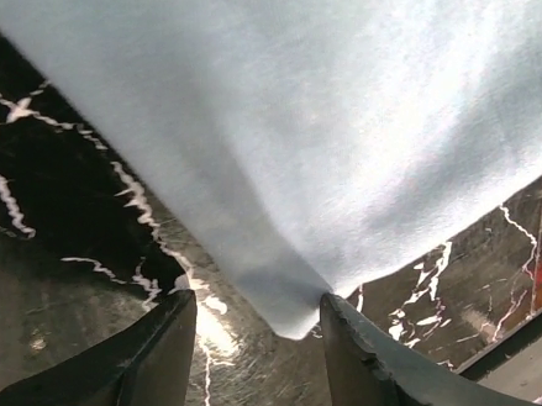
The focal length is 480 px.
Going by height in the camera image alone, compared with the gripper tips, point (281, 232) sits higher.
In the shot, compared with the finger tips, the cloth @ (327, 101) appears higher.
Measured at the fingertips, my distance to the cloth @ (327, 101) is 0.07 m.
